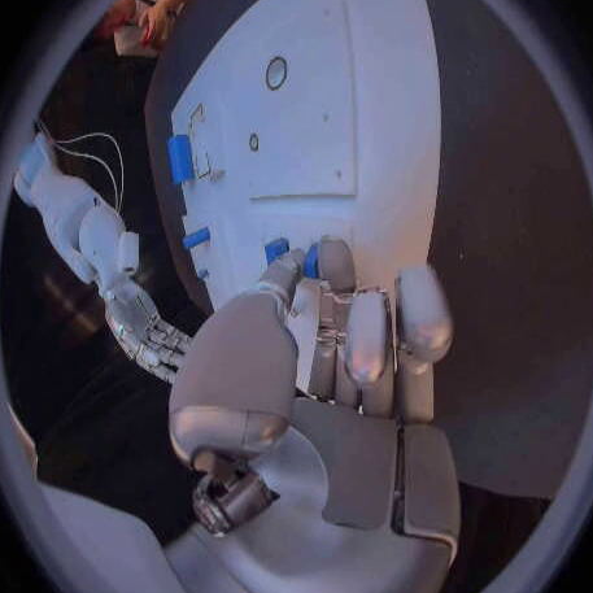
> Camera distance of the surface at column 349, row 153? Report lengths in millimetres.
about 93 millimeters
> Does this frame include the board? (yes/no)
yes
